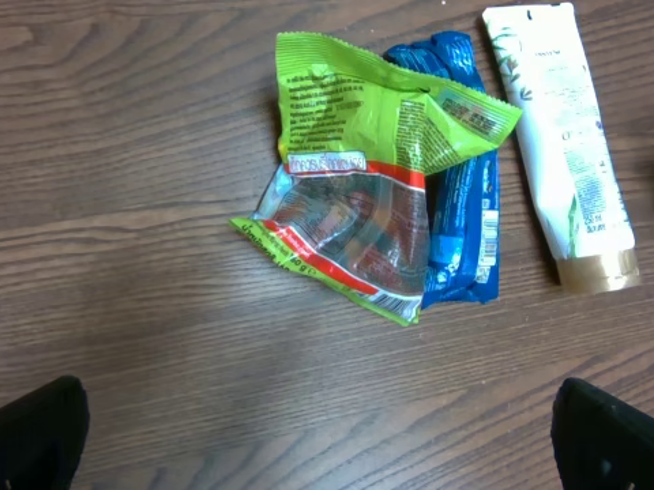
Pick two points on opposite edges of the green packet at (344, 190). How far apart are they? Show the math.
True size ≈ 12.8 cm
Edge pixels: (306, 273), (402, 69)
Size in pixels = √((402 - 306)² + (273 - 69)²) = 225 px
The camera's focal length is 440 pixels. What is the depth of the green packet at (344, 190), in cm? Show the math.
Distance = focal length · true size / size in pixels = 440 · 12.8 / 225 = 25.0 cm
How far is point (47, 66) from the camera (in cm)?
27.3
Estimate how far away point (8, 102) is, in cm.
26.8
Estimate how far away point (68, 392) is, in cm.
8.8
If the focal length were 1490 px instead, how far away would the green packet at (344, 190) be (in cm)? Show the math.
Distance = focal length · true size / size in pixels = 1490 · 12.8 / 225 = 84.8 cm
